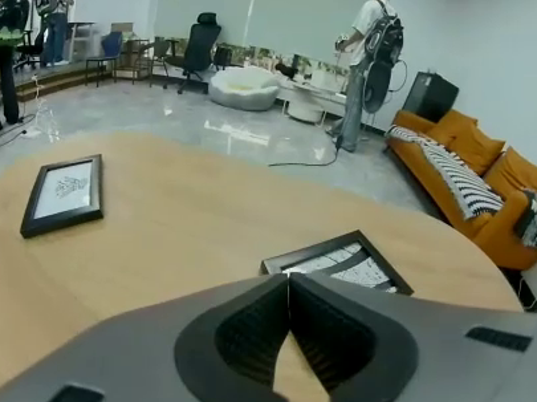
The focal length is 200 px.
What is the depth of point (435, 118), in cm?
193.9
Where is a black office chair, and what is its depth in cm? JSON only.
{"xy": [203, 44], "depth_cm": 235.5}
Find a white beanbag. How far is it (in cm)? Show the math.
Location: (244, 88)
Edge pixels: (208, 89), (279, 89)
Size in the image = 279 − 208 = 71 px
Real size ≈ 85.0 cm
Depth = focal length × real size ÷ size in the image = 200 × 85.0 ÷ 71 = 239.4 cm
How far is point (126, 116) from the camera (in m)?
1.434
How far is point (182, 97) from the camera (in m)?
2.199
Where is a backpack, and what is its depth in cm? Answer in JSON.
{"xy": [371, 57], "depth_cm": 143.4}
